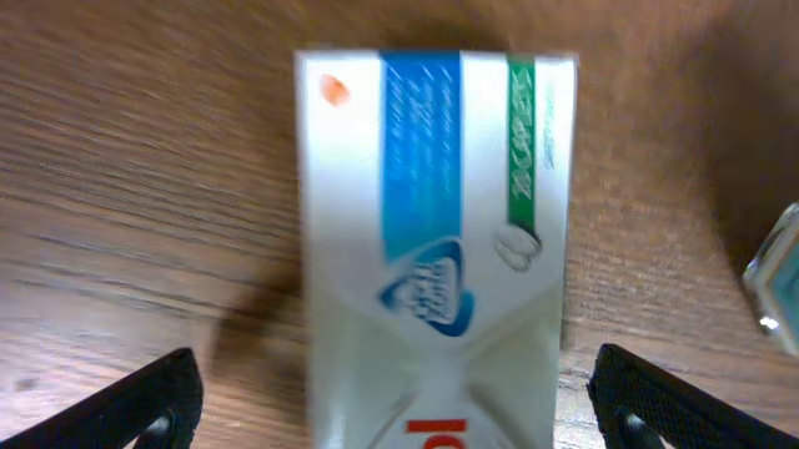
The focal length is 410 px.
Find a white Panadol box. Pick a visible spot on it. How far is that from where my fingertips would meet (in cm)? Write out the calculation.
Where the fingertips would meet: at (396, 369), depth: about 9.5 cm
White Panadol box: at (433, 135), depth: about 7.3 cm
Forward = object depth - fingertip depth = 7.3 - 9.5 = -2.2 cm
Right of the fingertips: about 0.7 cm
Down from the fingertips: about -5.0 cm
Straight-line distance = sqrt(forward^2 + right^2 + down^2) = sqrt((-2.2)^2 + 0.7^2 + (-5.0)^2) = 5.5 cm
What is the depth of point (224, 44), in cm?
9.7
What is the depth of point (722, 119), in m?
0.10
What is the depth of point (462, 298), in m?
0.07
